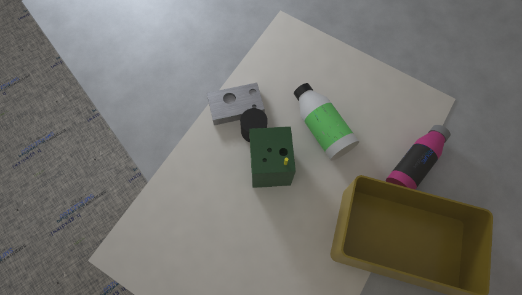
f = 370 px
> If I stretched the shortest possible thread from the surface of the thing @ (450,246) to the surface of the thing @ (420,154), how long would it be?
6 millimeters
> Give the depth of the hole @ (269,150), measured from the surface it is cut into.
6 millimeters
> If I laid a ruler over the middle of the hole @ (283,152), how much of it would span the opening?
13 millimeters
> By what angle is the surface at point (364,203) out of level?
0°
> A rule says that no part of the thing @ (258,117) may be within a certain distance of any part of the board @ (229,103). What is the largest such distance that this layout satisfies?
4 millimeters
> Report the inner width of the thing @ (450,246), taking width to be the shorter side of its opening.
109 millimeters
